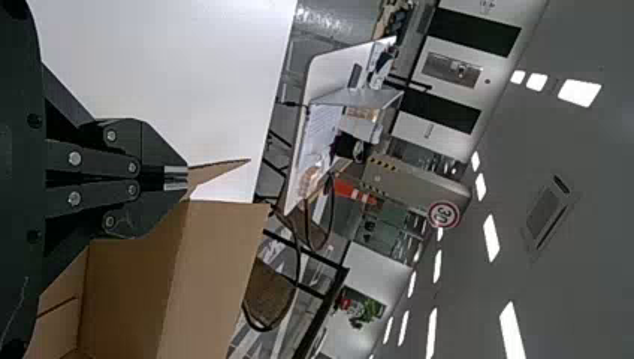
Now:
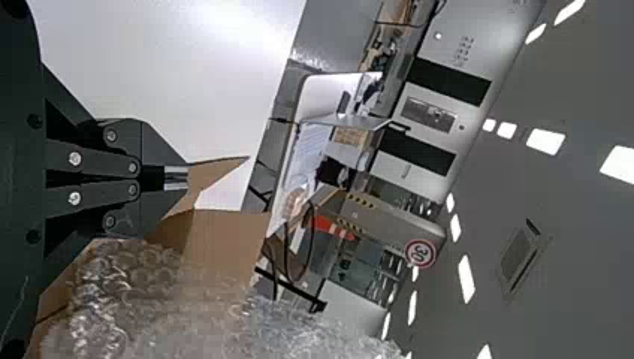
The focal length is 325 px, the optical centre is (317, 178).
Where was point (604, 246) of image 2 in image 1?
out of view
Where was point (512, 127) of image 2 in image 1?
[542, 79]
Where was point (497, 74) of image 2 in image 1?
[527, 20]
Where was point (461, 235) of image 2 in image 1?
[486, 194]
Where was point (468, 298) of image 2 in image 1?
[493, 256]
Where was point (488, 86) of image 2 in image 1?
[517, 33]
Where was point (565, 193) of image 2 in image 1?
[598, 149]
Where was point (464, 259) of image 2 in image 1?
[489, 218]
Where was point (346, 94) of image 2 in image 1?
[357, 67]
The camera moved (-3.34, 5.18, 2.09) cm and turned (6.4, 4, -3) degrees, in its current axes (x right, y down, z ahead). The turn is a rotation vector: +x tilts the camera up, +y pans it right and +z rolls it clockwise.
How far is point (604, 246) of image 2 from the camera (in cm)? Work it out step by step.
Match in image 1: out of view, so can't triangulate
Depth by eye ≈ 252.2 cm
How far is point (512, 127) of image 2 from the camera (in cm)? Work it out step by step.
Match in image 1: (542, 79)
Lens distortion: small
With the camera's turn undone = (542, 79) rotated by (-6.4, -4, 3) degrees = (509, 131)
Disparity in y = 131 - 127 = 4 px, too small to triangulate
Depth by eye ≈ 643.6 cm
